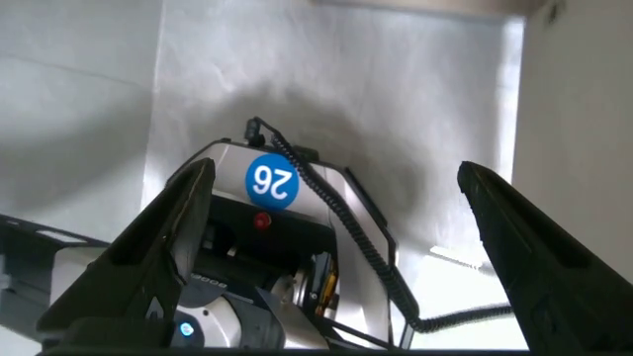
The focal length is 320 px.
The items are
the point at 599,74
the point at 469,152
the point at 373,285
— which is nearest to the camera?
the point at 599,74

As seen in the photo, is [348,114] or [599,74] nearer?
[599,74]

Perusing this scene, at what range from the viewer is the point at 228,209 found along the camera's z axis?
1.854 feet

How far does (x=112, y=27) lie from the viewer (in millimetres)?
695

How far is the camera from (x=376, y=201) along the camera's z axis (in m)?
0.738

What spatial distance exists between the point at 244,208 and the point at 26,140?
0.439m

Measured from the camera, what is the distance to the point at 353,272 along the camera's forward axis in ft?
1.703

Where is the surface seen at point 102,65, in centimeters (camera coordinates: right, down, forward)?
(-46.6, -24.4, 69.9)

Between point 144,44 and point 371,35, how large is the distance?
1.794 feet

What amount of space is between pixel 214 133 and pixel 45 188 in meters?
0.366

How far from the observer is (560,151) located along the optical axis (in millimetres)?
396

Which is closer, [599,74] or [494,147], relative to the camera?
[599,74]

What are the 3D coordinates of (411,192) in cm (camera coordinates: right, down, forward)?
(21.7, 3.5, 71.9)

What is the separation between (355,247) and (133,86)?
0.670 metres

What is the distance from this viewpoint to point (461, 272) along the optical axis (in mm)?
718

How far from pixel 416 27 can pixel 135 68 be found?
0.662m

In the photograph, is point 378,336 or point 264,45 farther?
point 264,45

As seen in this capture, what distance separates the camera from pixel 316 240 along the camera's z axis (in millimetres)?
530

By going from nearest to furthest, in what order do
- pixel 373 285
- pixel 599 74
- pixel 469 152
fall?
pixel 599 74, pixel 373 285, pixel 469 152

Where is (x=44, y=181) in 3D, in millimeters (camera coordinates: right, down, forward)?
(-550, 10, 647)

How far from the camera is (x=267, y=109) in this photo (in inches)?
30.69

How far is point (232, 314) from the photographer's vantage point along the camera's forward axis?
436 mm

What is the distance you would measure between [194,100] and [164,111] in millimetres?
95
